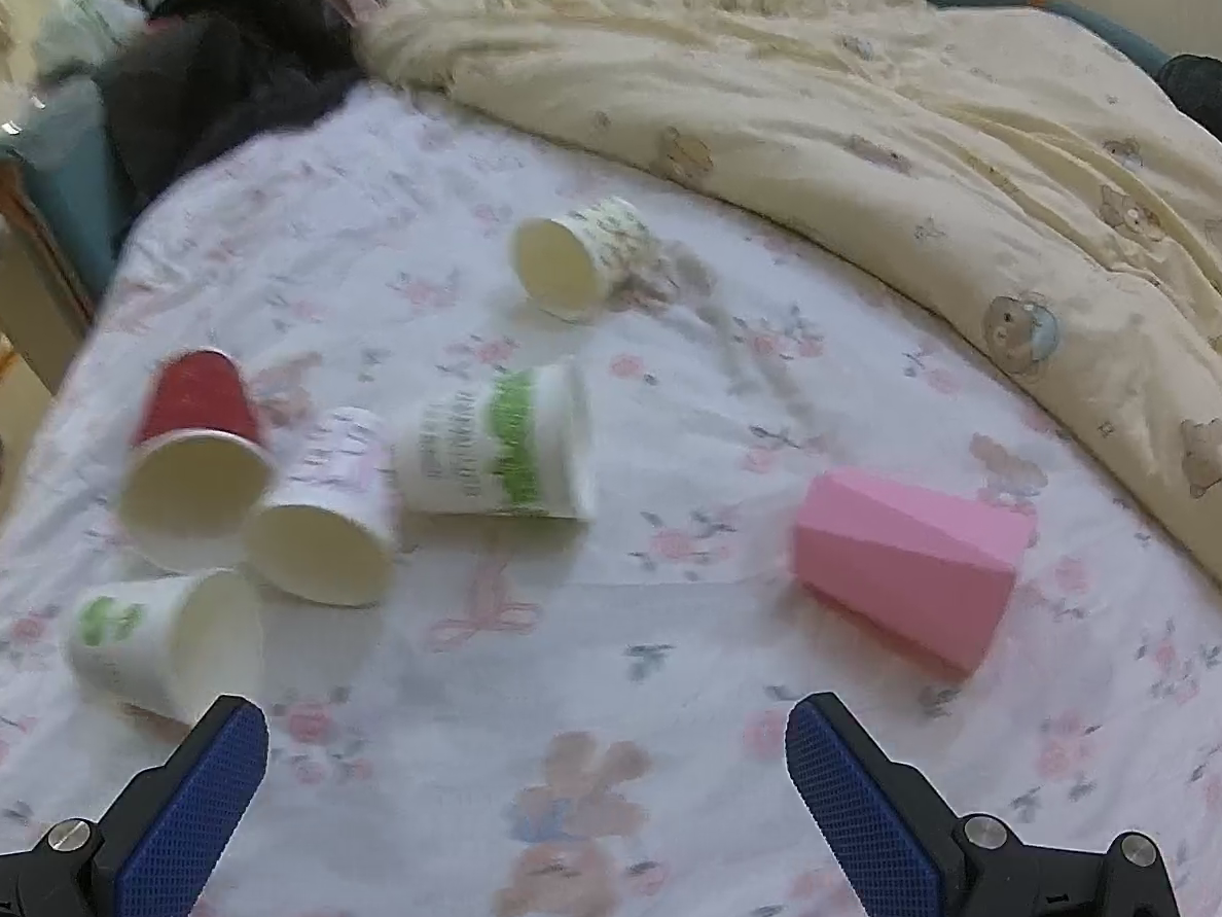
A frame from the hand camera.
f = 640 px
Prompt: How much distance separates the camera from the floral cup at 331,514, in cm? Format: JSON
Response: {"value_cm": 24.2}

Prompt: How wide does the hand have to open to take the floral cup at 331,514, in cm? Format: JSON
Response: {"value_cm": 5.6}

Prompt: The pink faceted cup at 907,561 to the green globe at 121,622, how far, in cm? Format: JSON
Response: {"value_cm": 31.5}

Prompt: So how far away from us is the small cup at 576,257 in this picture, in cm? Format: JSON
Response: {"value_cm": 35.3}

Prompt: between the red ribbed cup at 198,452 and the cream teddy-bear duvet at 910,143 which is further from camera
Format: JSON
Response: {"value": "cream teddy-bear duvet"}

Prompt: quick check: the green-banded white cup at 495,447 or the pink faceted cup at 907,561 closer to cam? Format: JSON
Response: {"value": "pink faceted cup"}

